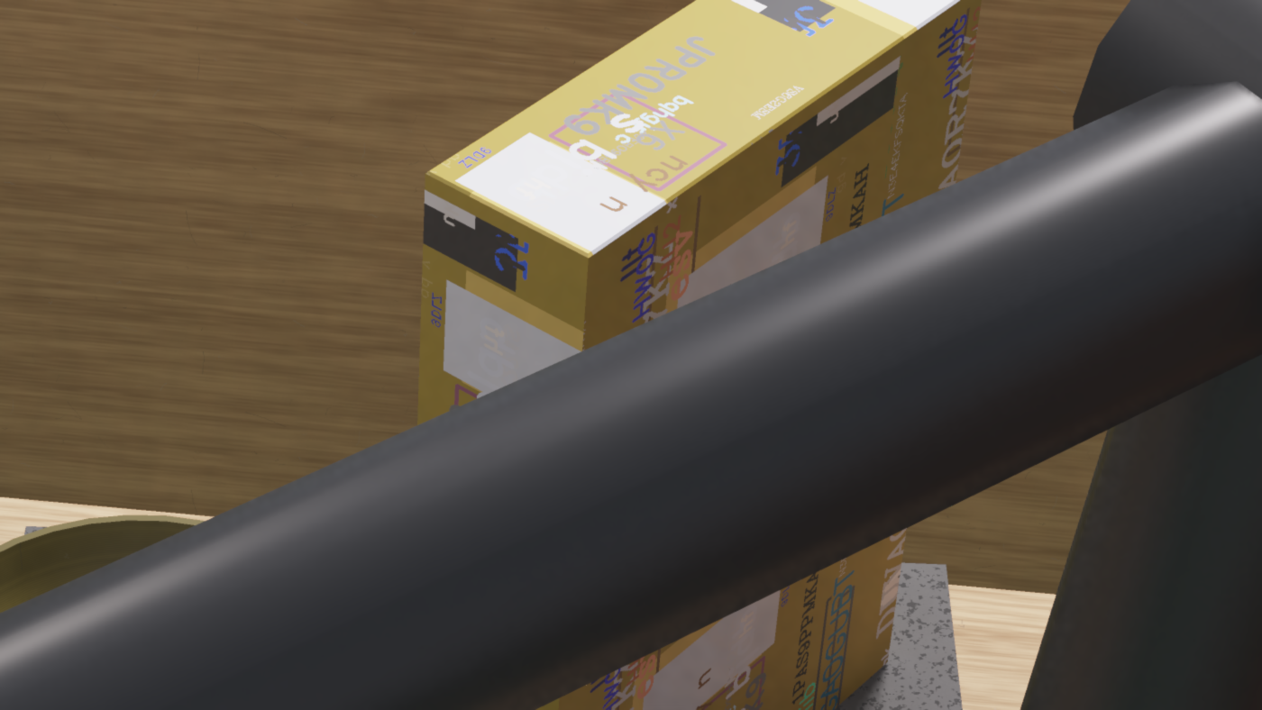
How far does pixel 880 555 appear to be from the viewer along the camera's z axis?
1229 mm

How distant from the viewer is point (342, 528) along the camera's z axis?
62.2cm

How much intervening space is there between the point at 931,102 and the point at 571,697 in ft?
0.706

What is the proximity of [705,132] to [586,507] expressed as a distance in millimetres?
407

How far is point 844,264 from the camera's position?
2.189 feet

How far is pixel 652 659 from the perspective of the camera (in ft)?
3.668

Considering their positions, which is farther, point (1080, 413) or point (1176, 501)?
point (1176, 501)

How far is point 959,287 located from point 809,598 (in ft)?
1.773

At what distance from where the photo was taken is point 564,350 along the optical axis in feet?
3.284

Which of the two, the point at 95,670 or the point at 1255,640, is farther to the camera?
the point at 1255,640

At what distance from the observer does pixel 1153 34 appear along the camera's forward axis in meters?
0.717

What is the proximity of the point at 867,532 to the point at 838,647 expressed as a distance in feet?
1.887

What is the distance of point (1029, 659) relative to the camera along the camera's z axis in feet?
4.211

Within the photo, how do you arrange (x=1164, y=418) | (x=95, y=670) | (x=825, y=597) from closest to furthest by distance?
(x=95, y=670) < (x=1164, y=418) < (x=825, y=597)

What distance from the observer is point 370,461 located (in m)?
0.638

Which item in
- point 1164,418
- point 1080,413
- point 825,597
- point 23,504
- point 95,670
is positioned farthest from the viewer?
point 23,504

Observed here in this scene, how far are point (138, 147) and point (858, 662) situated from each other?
1.800 ft

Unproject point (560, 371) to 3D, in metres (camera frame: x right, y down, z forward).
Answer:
(-0.013, 0.003, 0.654)

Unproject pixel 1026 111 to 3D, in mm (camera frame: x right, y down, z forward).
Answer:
(178, -110, 1613)

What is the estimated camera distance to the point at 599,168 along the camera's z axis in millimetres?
1009

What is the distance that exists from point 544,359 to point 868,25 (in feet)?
0.510

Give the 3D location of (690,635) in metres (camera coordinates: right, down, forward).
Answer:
(0.019, 0.089, 1.134)
